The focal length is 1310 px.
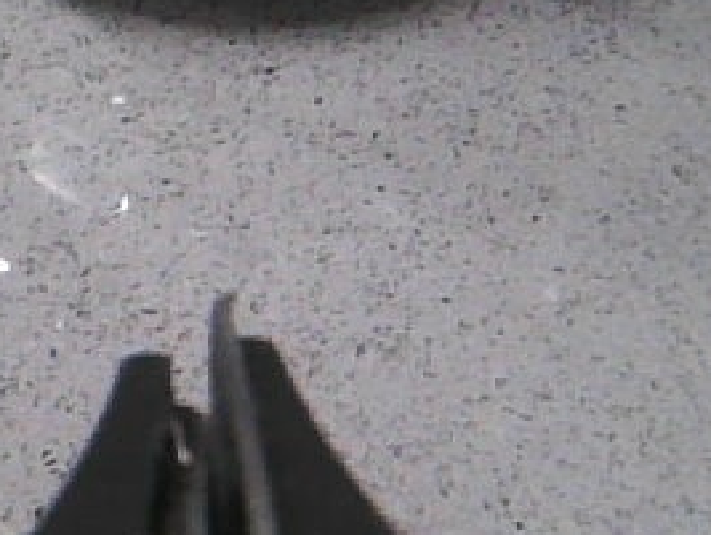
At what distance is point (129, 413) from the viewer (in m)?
0.10

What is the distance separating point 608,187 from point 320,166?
81 millimetres

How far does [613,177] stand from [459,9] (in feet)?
0.23

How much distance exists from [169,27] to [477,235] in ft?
0.37

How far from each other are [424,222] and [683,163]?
0.258 ft

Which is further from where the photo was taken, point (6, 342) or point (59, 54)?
point (59, 54)

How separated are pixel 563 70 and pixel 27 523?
205mm

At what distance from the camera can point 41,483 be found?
0.32 meters

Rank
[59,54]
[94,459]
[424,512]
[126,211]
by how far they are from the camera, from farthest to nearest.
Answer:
[59,54] → [126,211] → [424,512] → [94,459]

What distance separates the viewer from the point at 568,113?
39.7cm

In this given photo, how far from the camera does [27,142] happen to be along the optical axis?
0.37 meters

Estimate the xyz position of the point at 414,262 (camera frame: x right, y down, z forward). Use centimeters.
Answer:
(1.6, -0.2, 36.6)

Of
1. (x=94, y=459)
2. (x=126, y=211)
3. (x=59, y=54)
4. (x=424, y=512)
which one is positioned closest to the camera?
(x=94, y=459)

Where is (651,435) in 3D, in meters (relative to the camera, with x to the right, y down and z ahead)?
(0.072, 0.040, 0.350)

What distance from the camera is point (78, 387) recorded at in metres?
0.34

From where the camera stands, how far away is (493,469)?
1.118ft

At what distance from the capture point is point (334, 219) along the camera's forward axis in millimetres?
369

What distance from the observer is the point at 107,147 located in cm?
37.2

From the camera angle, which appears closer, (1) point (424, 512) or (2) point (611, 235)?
(1) point (424, 512)

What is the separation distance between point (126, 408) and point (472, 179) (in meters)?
0.29

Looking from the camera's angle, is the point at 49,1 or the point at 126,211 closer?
the point at 126,211

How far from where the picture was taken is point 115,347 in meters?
0.34

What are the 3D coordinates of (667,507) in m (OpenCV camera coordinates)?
(0.074, 0.056, 0.342)
